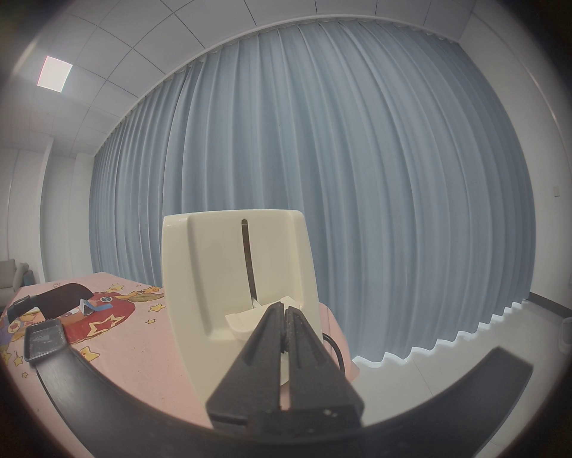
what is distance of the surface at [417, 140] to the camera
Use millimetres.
Somewhere near 574 millimetres.
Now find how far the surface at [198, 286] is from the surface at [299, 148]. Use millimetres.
The distance is about 785 millimetres.
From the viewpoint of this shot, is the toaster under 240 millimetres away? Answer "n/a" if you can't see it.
yes
